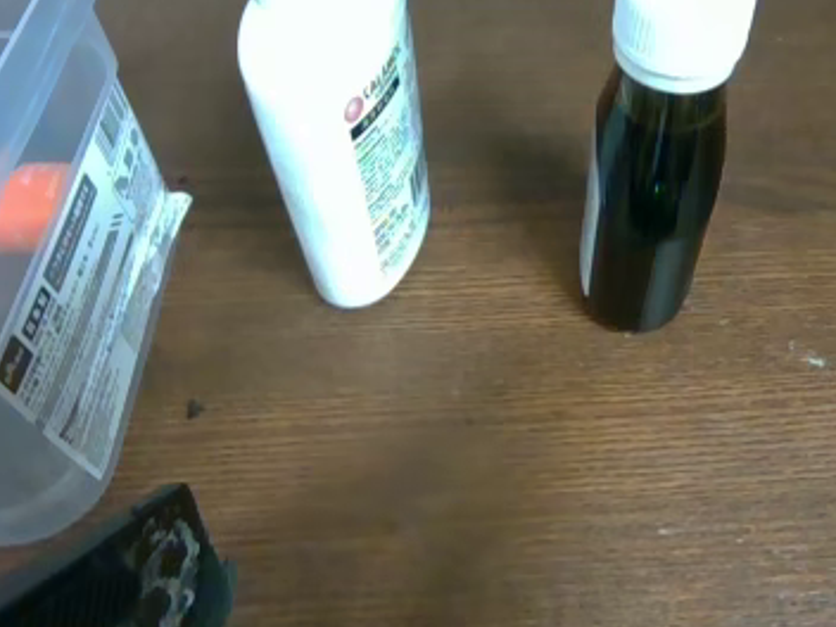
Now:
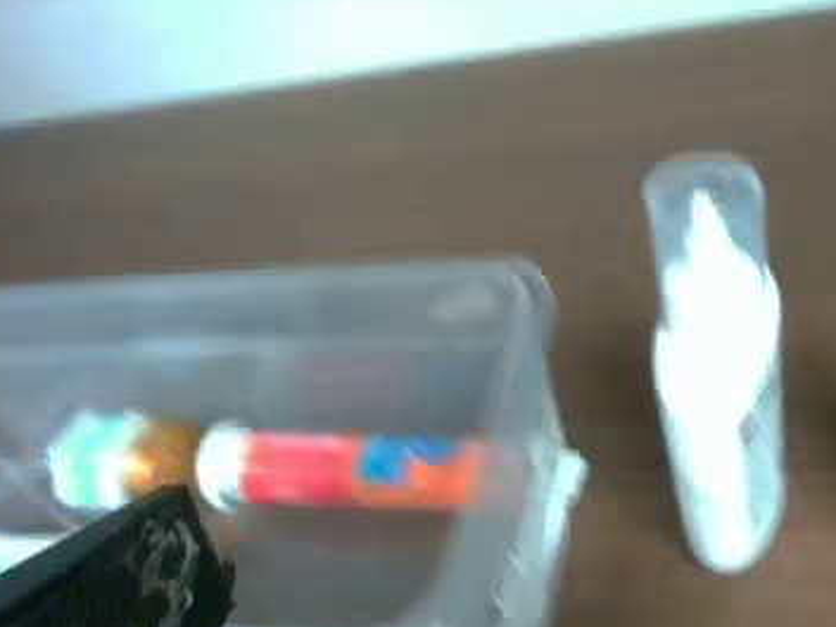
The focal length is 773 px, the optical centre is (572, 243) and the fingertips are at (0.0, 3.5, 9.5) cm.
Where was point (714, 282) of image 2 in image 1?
out of view
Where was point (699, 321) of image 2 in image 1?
out of view
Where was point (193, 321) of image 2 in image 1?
out of view
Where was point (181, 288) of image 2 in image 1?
out of view
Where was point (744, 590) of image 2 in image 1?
[372, 322]
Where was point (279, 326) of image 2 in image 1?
out of view
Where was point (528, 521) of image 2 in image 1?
[83, 248]
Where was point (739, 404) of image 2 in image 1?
[345, 87]
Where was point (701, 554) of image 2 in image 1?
[324, 288]
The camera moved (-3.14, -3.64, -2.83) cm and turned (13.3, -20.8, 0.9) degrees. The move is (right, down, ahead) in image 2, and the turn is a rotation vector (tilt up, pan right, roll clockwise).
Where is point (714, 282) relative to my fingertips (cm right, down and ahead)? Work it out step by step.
Same point in image 1: out of view, so can't triangulate
Depth by eye ≈ 20.3 cm
Right of the camera = (x − centre x) × depth ÷ focal length = (714 − 572) × 20.3 ÷ 773 = 3.7 cm
Down from the camera = (y − centre y) × depth ÷ focal length = (282 − 243) × 20.3 ÷ 773 = 1.0 cm
Offset = (right, down, depth) − fingertips = (3.7, 1.0, 20.3) − (0.0, 3.5, 9.5) = (3.7, -2.5, 10.8) cm
If I closed now, would that point be between the fingertips? no
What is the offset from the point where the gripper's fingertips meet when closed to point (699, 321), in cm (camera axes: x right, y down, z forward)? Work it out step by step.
Same point in image 1: out of view, so can't triangulate
Depth by eye ≈ 20.6 cm
Right of the camera = (x − centre x) × depth ÷ focal length = (699 − 572) × 20.6 ÷ 773 = 3.4 cm
Down from the camera = (y − centre y) × depth ÷ focal length = (321 − 243) × 20.6 ÷ 773 = 2.1 cm
Offset = (right, down, depth) − fingertips = (3.4, 2.1, 20.6) − (0.0, 3.5, 9.5) = (3.4, -1.4, 11.1) cm
If I closed now, would that point be between the fingertips? no
